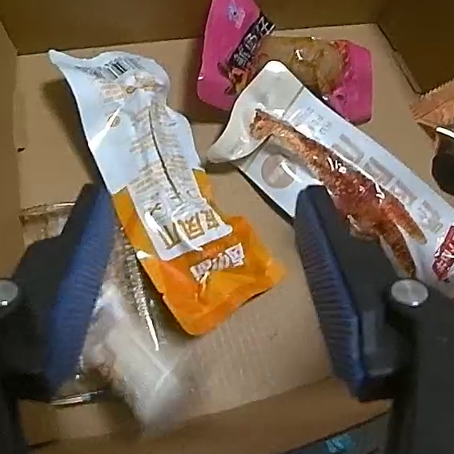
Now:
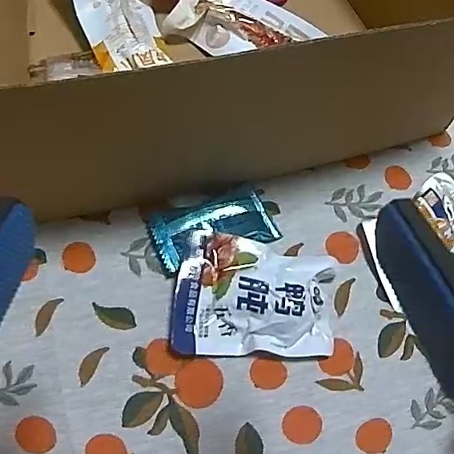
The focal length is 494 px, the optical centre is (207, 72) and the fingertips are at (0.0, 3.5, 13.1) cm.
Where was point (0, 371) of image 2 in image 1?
out of view
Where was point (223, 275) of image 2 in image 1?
out of view
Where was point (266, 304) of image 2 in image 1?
out of view
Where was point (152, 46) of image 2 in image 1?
[198, 201]
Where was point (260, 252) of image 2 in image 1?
out of view
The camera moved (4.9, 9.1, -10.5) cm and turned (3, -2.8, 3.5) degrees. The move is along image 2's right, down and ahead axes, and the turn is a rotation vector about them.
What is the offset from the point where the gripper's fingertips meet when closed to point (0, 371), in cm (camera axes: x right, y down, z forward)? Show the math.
Match in image 1: out of view, so can't triangulate
Depth by eye ≈ 20.4 cm
Right of the camera ≈ -10.7 cm
Down from the camera ≈ 15.4 cm
From the fingertips = (right, down, depth) − fingertips = (-10.7, 15.4, 20.4) − (0.0, 3.5, 13.1) = (-10.7, 11.9, 7.3) cm
Between the fingers? no
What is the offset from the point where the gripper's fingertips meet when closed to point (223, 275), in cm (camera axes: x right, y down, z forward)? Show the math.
Match in image 1: out of view, so can't triangulate
Depth by eye ≈ 23.9 cm
Right of the camera ≈ 0.9 cm
Down from the camera ≈ 10.5 cm
From the fingertips = (right, down, depth) − fingertips = (0.9, 10.5, 23.9) − (0.0, 3.5, 13.1) = (0.9, 7.0, 10.8) cm
Between the fingers? no
